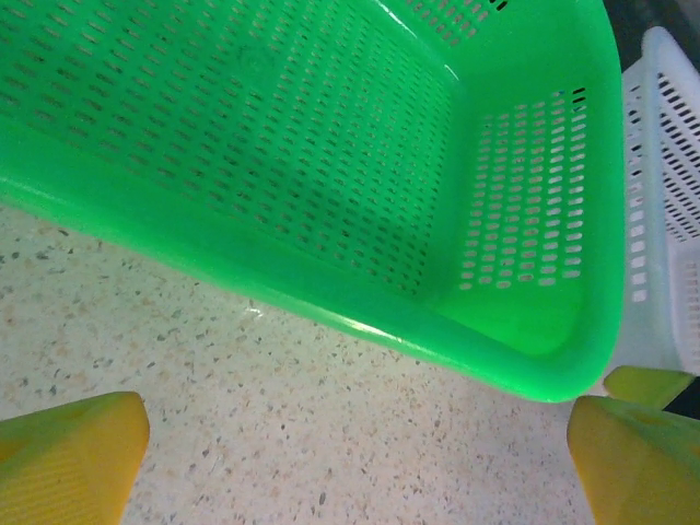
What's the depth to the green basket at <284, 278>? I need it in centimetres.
11.0 centimetres
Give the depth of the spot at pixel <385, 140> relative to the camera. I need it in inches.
10.3 inches
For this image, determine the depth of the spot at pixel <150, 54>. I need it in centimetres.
18.8 centimetres
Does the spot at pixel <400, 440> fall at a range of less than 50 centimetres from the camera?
Yep
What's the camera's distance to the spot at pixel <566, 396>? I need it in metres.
0.169 metres
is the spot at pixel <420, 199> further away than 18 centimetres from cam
Yep
